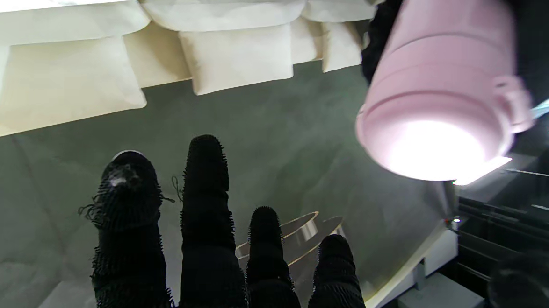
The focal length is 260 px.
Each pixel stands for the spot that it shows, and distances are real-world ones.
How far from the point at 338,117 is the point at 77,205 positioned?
76.9 centimetres

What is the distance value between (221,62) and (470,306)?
2.60 metres

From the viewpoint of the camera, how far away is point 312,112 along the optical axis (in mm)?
835

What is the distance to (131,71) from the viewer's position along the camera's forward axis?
0.53m

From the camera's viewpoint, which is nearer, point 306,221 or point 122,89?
point 122,89

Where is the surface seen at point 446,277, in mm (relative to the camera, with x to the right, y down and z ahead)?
(1604, 1150, 2402)

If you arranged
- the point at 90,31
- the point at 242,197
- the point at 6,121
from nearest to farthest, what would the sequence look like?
1. the point at 6,121
2. the point at 90,31
3. the point at 242,197

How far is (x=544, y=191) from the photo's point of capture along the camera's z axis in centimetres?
322.2

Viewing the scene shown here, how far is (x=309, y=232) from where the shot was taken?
83.4 cm

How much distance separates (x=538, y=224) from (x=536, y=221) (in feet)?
0.12

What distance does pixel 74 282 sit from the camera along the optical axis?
48.6cm

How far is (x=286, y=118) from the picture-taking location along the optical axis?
780mm

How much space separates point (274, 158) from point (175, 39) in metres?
0.40

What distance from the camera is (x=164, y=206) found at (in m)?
0.59

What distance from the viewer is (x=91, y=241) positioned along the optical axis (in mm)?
501

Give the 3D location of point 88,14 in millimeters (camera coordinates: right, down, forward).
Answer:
(-347, -261, 461)

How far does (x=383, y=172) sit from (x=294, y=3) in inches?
28.86

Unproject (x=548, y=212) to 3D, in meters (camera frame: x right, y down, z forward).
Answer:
(3.094, 0.657, 2.911)

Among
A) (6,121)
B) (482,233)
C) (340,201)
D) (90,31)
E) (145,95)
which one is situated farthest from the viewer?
(482,233)

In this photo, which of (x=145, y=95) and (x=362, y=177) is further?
(x=362, y=177)

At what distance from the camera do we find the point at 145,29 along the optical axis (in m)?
0.55

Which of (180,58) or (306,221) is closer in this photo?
(180,58)

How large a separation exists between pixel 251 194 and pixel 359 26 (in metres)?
0.67
